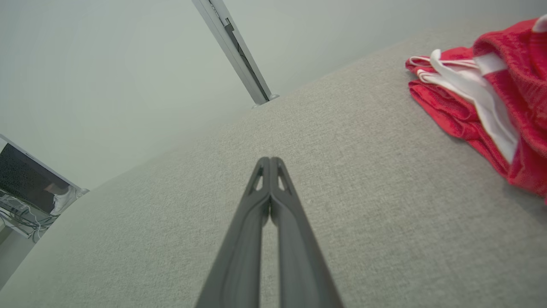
Operator: Estimate how far from the lens the garment @ (491, 98) is. Measure in centimeters. Leave out the unit.
Robot: 14.7
Operator: Ranking the spot at pixel (75, 172) and the spot at pixel (497, 223) by distance from the camera, which comes out farther?
Robot: spot at pixel (75, 172)
Operator: What's the camera's distance to the spot at pixel (322, 41)? Measure in centimeters. Leave out the unit.
Robot: 62.2
Operator: Judging by depth only, is the spot at pixel (80, 33) nearer to the viewer than the spot at pixel (119, 282)? Reply YES or NO.
Robot: NO
Operator: please estimate depth for the spot at pixel (152, 208)
Measure in centimeters. Leave out the unit.
Robot: 30.5
Operator: What is the Euclidean distance between the garment @ (491, 98) and the spot at pixel (322, 41)? Measure in centimeters. Leave out the unit.
Robot: 55.6
